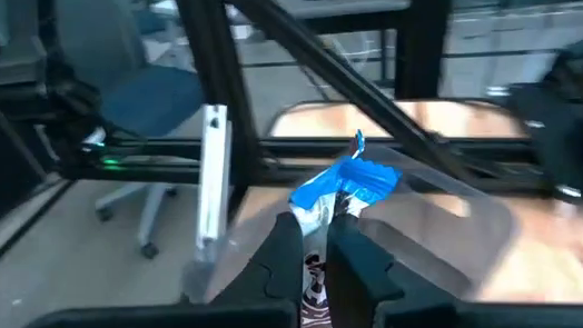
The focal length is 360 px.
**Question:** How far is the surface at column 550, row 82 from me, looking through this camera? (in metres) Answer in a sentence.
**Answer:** In camera coordinates, the surface at column 550, row 82 has a depth of 0.419 m.

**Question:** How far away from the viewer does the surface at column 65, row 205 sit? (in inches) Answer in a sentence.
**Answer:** From where the picture was taken, the surface at column 65, row 205 is about 72.5 in away.

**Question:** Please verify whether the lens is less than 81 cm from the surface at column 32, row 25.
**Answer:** yes

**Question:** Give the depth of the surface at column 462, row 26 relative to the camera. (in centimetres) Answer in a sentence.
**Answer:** From the lens, the surface at column 462, row 26 is about 290.2 cm away.

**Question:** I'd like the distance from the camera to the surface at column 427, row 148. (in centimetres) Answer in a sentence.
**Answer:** The z-distance from the camera to the surface at column 427, row 148 is 33.5 cm.

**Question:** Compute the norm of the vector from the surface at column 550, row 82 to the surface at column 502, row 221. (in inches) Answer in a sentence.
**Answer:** The Euclidean distance from the surface at column 550, row 82 to the surface at column 502, row 221 measures 10.7 in.

